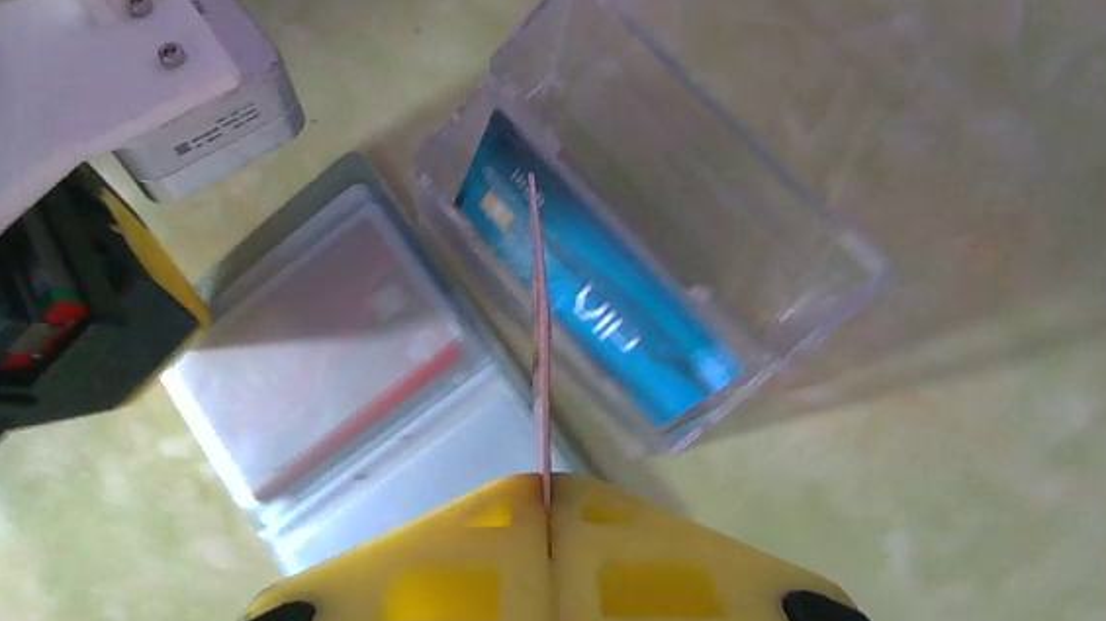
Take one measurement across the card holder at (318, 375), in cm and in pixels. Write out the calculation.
Physical size ≈ 10.0 cm
Edge pixels: (220, 476), (463, 311)
Size in the image = sqrt((463 - 220)^2 + (476 - 311)^2) = 294 px
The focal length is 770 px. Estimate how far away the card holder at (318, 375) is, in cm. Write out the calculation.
Distance from the camera = focal length * physical size / size in the image = 770 * 10.0 / 294 = 26.2 cm
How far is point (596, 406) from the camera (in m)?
0.237
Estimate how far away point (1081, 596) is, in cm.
20.8
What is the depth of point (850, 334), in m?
0.225
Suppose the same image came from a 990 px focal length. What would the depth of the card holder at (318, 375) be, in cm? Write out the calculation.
Distance from the camera = focal length * physical size / size in the image = 990 * 10.0 / 294 = 33.7 cm
